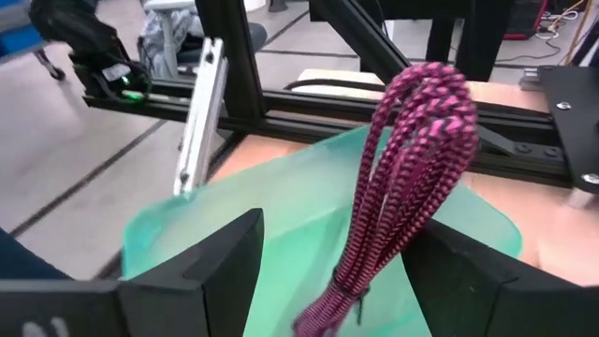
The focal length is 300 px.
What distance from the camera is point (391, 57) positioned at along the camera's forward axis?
9.29 inches

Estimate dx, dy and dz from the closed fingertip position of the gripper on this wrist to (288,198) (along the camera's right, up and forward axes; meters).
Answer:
(-0.020, -0.003, 0.114)

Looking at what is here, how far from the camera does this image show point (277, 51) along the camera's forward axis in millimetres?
2754

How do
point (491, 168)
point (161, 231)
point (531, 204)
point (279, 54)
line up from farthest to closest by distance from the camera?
point (279, 54) → point (491, 168) → point (531, 204) → point (161, 231)

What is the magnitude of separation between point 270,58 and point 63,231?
6.569 feet

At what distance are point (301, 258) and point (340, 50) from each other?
2.679 meters

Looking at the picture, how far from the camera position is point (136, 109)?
410mm

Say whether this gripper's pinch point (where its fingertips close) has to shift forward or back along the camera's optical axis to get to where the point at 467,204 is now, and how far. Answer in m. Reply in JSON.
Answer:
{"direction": "forward", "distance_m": 0.060}

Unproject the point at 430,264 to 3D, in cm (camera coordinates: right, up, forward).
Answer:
(3.5, -2.5, 8.1)

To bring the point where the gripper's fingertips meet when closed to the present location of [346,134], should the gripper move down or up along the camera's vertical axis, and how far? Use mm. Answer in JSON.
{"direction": "up", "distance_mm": 44}

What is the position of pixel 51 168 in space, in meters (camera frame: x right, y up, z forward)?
(-1.439, 0.013, 1.711)

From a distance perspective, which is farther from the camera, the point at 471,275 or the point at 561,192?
the point at 561,192

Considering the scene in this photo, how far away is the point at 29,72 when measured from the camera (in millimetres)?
2907

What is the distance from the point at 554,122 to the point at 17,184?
224.9 centimetres

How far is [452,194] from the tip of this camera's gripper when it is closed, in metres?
0.104

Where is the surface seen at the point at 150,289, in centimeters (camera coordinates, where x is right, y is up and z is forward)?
(-2.1, -1.7, 4.1)

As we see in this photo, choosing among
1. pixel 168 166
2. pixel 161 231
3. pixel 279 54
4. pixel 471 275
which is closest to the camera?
pixel 471 275

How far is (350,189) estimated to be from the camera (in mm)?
246

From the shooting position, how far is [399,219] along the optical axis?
8.1 centimetres

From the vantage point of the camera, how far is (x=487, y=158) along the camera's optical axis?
255 millimetres

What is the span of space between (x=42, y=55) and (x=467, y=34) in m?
3.308

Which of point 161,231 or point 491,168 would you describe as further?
point 491,168

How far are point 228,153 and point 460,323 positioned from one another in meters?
0.288

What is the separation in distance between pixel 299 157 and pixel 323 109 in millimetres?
152

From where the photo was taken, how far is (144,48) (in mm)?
1355

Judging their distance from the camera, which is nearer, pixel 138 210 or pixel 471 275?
pixel 471 275

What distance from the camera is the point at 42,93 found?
2.505 meters
